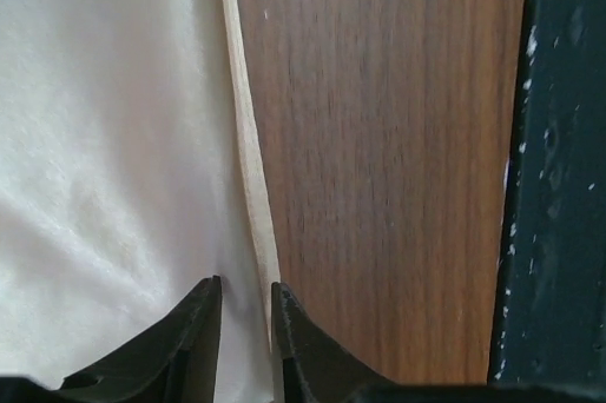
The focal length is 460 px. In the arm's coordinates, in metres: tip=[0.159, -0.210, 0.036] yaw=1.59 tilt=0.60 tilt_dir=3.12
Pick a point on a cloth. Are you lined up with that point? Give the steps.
Cloth: at (76, 170)
Going straight down, the gripper lands at: (245, 264)
Offset right in the picture ≈ -0.058 m
Offset up in the picture ≈ 0.036 m
Picture right, in the arm's axes = (cos(yaw), sin(yaw)) = (cos(1.59), sin(1.59)) = (-0.019, 1.000)
Picture up, in the arm's axes = (-sin(yaw), cos(yaw)) = (-1.000, -0.019)
Move = offset right * picture right + offset up * picture up = -0.058 * (-0.019, 1.000) + 0.036 * (-1.000, -0.019) = (-0.035, -0.059) m
New position = tip + move = (0.159, -0.210) + (-0.035, -0.059) = (0.124, -0.269) m
Distance to move = sqrt((-0.035)^2 + (-0.059)^2) = 0.069 m
Lined up (within 0.02 m)? 0.069 >= 0.02, so no
